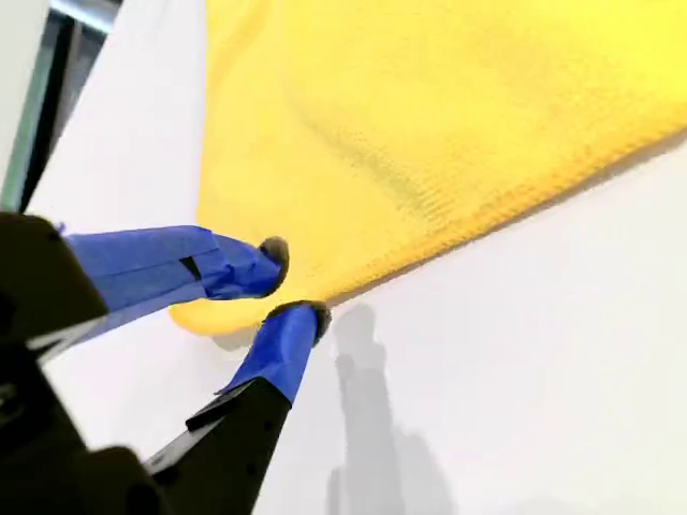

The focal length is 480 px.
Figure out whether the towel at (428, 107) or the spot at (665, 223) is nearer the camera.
spot at (665, 223)
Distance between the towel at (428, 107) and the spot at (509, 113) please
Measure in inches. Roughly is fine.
1
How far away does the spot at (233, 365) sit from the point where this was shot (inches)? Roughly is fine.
8
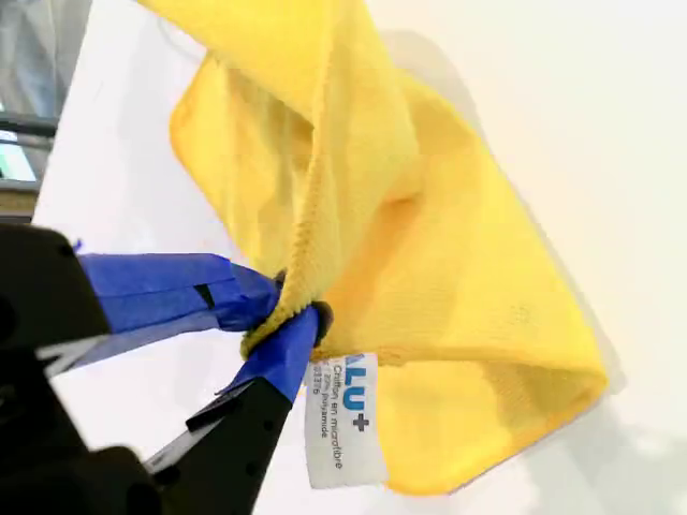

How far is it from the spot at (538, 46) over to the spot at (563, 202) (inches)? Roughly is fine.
3
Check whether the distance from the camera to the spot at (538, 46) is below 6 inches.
Nope
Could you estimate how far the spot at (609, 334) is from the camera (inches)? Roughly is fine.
9
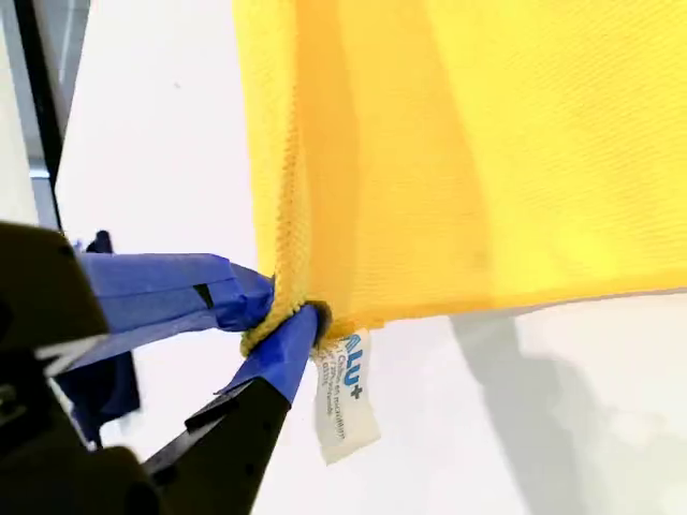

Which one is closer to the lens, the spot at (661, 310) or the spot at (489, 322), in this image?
spot at (661, 310)
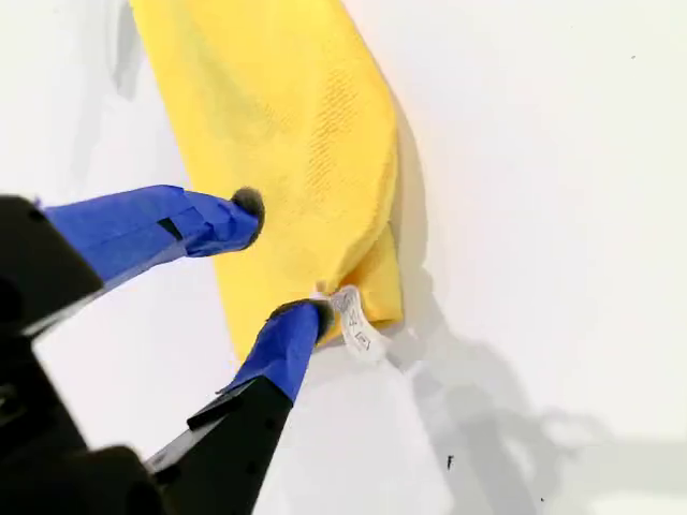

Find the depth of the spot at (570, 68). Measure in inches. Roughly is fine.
6
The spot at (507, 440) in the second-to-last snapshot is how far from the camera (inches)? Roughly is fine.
8
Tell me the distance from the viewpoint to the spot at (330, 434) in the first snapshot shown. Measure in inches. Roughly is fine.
6
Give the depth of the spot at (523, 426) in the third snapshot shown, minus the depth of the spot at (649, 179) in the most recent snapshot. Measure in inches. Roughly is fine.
2
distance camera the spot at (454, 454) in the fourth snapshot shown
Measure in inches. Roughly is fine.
7
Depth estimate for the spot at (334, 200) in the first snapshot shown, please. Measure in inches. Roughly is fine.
7
